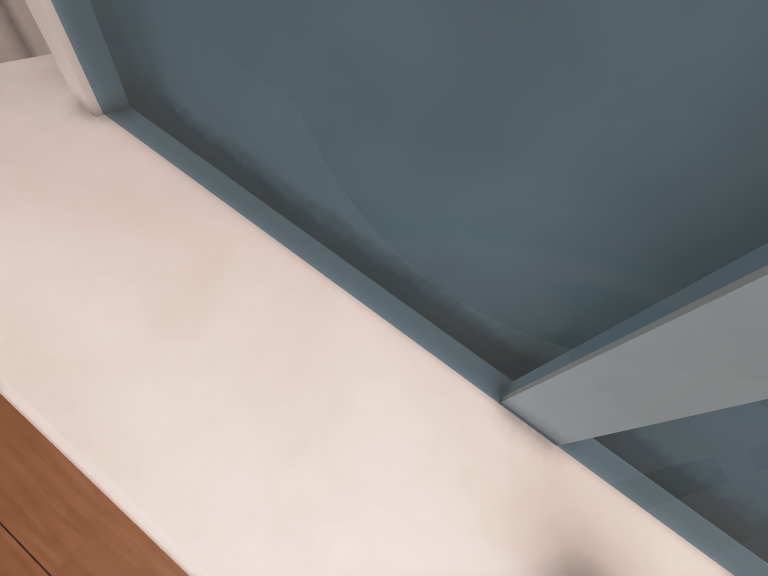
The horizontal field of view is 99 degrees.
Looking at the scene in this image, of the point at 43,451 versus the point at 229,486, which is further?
the point at 43,451

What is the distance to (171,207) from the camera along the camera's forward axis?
21.39 inches

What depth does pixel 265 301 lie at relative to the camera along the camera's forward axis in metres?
0.494

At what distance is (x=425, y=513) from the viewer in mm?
396

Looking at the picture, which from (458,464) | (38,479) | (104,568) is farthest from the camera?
(38,479)

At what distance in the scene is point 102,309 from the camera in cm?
43.1

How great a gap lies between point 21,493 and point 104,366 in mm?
1133

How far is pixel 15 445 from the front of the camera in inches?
42.08

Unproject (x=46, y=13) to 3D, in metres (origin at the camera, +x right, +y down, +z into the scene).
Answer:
(-0.495, -0.403, 0.482)

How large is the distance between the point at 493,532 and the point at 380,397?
21.0 cm

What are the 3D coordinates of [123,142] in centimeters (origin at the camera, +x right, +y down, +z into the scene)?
(-47.1, -26.3, 59.3)

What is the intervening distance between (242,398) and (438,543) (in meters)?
0.292

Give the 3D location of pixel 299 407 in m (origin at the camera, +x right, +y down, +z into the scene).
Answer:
(-0.110, 0.155, 0.426)

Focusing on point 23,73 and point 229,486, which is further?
point 23,73

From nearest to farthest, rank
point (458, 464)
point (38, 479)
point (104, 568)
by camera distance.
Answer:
point (458, 464) < point (104, 568) < point (38, 479)

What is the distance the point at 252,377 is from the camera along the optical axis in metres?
0.431

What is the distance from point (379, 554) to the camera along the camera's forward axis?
0.364m

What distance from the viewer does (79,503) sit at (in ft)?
3.388

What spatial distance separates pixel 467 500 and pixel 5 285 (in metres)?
0.647

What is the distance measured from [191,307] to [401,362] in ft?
1.020

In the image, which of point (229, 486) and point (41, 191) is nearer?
point (229, 486)

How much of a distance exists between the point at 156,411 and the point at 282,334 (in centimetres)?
16.8

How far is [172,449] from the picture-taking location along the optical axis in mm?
369
